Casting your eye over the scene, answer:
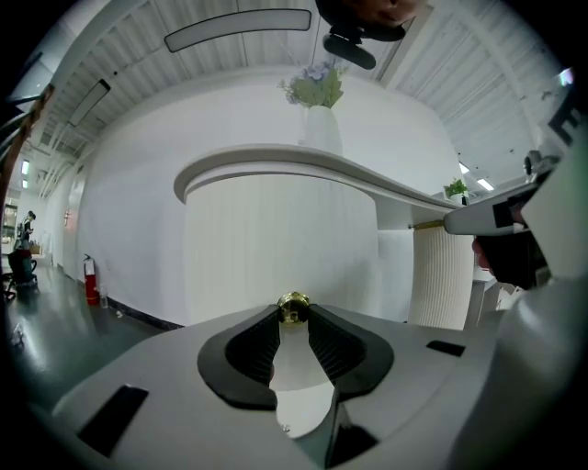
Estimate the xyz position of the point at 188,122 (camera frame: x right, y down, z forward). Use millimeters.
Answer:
(-878, -941, 790)

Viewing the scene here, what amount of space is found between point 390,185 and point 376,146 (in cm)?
102.1

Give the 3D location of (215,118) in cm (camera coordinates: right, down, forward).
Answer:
(-61.6, -91.2, 80.4)

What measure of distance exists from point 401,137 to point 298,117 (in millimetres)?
923

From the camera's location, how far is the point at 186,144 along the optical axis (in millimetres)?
775

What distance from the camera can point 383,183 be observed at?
0.585ft

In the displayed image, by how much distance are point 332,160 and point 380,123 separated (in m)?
1.362

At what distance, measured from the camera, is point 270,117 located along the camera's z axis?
2.715 ft

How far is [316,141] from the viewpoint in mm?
218

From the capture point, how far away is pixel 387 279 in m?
0.743

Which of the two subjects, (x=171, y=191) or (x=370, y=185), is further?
(x=171, y=191)

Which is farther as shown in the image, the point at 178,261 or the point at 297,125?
the point at 297,125

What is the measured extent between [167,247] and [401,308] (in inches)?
63.31

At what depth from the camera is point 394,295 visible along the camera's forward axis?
736mm

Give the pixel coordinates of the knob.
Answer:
[295,308]

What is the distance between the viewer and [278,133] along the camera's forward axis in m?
0.818

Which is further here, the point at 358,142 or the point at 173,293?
the point at 358,142

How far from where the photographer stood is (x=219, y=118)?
2.643ft
